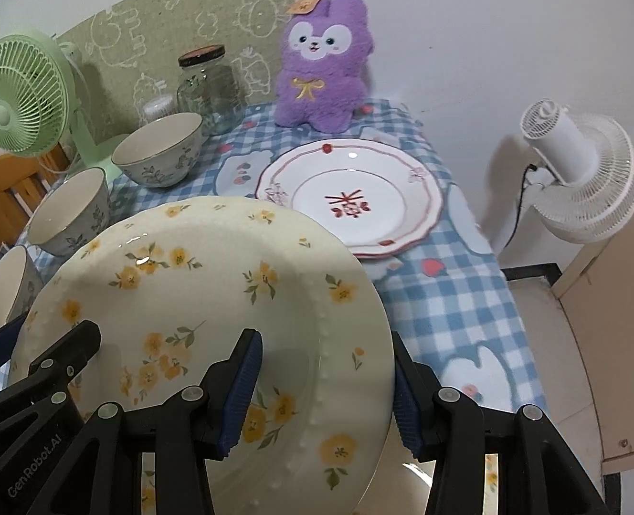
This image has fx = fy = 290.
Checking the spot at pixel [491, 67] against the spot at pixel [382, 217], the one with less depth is the spot at pixel [382, 217].
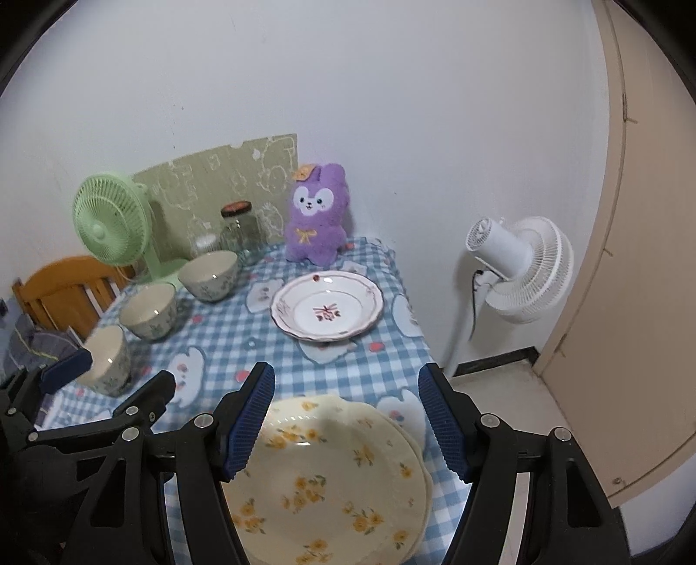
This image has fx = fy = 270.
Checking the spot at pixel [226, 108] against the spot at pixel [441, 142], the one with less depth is the spot at pixel [226, 108].
